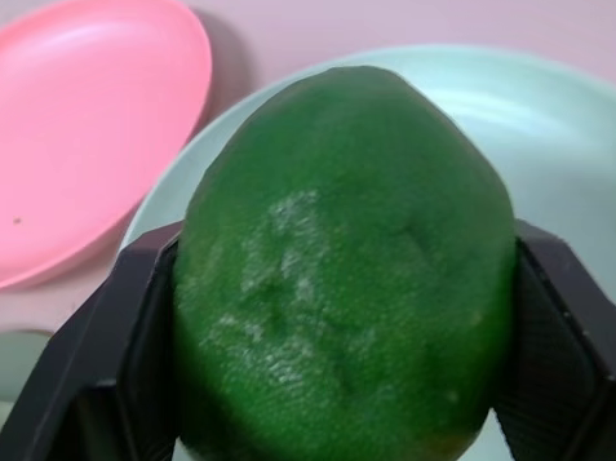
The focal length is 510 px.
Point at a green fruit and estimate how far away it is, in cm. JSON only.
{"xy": [346, 262], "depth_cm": 6.3}
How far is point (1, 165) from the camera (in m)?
0.284
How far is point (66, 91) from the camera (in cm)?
30.1
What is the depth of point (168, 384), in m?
0.071
